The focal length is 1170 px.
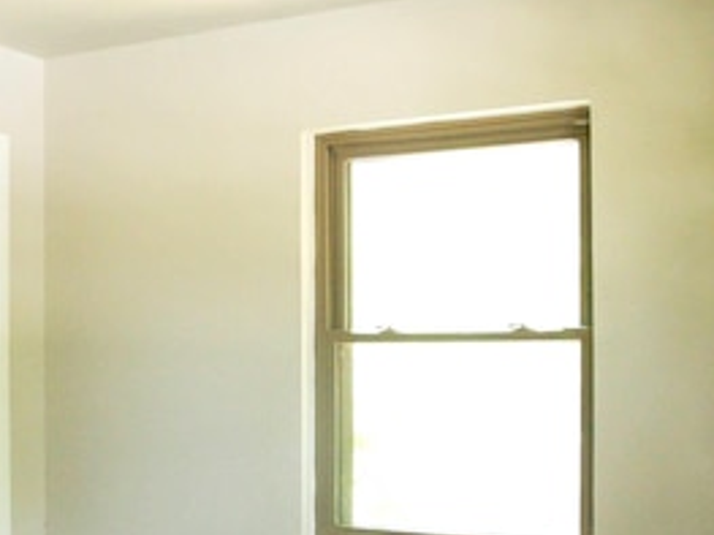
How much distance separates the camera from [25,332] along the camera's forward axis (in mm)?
4428

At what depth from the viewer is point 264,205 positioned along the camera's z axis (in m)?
4.18

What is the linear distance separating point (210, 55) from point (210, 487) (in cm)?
157

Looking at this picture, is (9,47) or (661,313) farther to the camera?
(9,47)

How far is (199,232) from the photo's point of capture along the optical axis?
428 cm

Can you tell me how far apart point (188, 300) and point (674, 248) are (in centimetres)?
168

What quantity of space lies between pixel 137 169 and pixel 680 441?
2.15m

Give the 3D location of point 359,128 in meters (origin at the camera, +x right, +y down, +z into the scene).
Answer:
(0.00, -0.47, 4.09)

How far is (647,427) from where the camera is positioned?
3.60m

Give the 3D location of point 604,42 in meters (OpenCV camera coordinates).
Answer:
(0.73, -0.67, 3.76)

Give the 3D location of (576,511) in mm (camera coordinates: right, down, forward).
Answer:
(688, 775, 3757)

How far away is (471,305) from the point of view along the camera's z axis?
12.9 feet

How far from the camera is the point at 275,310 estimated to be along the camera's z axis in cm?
412

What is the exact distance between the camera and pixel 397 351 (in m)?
4.05

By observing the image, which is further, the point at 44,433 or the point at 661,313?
the point at 44,433

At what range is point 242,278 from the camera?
13.7 ft

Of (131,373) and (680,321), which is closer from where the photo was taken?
(680,321)

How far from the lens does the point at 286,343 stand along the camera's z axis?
4.09 meters

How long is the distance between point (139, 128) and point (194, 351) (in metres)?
0.88

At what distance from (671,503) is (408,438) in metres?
0.89

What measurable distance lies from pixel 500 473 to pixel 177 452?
118 cm
